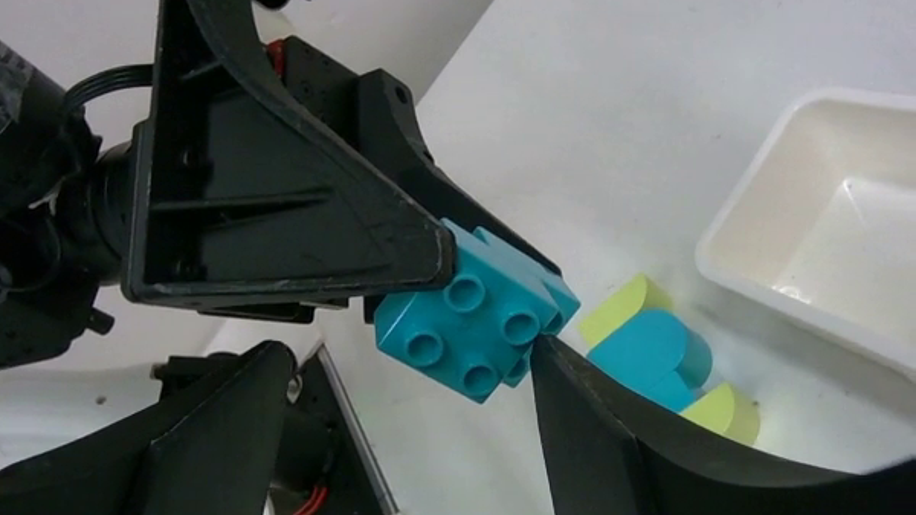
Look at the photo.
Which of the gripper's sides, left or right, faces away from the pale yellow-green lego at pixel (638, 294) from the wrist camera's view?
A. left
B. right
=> A. left
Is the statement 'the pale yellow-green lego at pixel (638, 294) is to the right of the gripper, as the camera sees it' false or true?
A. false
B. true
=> B. true
